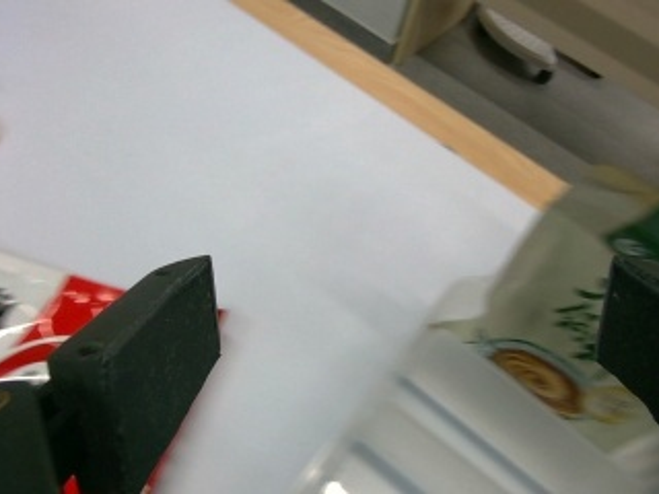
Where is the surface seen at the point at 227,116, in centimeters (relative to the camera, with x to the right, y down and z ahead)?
(-8.5, -11.1, 38.7)

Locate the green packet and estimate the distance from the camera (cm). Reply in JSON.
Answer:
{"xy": [561, 340], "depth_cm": 23.0}

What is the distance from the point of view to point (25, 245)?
0.289 m

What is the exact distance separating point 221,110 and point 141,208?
12.1 centimetres

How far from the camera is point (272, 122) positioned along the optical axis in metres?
0.393

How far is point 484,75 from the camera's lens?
5.402 ft

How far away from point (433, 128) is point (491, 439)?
1.020ft

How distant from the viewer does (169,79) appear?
15.73 inches

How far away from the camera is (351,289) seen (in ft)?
1.022

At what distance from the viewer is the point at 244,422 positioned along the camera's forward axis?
0.825ft

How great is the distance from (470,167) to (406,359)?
0.679 ft

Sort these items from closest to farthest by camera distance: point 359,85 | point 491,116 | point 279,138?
1. point 279,138
2. point 359,85
3. point 491,116

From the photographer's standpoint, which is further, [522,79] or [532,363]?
[522,79]

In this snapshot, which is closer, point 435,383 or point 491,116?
point 435,383

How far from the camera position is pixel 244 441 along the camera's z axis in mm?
246

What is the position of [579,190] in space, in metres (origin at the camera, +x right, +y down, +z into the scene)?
(0.107, -0.024, 0.182)

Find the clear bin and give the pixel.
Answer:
(419, 422)

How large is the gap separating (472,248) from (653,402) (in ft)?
0.926

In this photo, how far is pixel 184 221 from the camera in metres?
0.320
